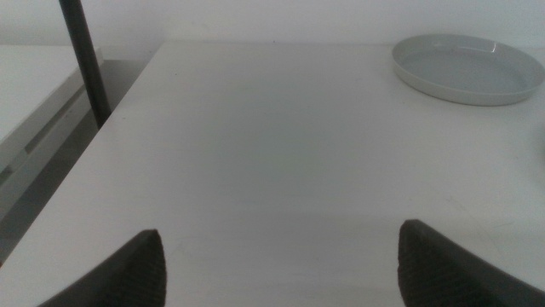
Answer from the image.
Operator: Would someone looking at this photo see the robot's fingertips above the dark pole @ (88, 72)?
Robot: No.
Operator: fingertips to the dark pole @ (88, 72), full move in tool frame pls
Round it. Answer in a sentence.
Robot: 8 in left, 0 in up and 12 in forward to get there.
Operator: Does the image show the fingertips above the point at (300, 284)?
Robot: Yes.
